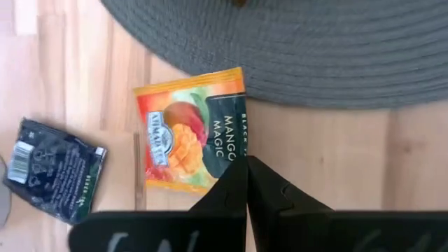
Is the separation between the orange mango sachet seen at [190, 130] and the camera under 8.5 cm? Format: JSON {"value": false}
What's the depth of the spot at [413, 90] in this frame? Give it in cm. Format: JSON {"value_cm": 10.5}
What distance separates the spot at [392, 110] from the camera? Give it in cm. Format: JSON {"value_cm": 11.1}
Find which of the spot at [262, 100] and the spot at [24, 151] lies farther from the camera. Format: JSON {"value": "spot at [24, 151]"}
How far is the spot at [366, 58] located from the orange mango sachet seen at [190, 130]? Give it in cm. Format: JSON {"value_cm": 9.6}
